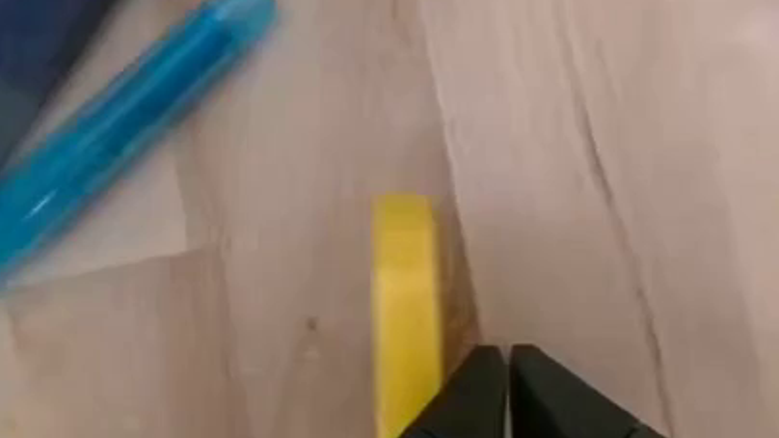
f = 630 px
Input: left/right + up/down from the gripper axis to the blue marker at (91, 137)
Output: Left: 7.8 cm, up: 3.9 cm
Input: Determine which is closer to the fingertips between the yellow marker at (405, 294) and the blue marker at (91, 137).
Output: The yellow marker
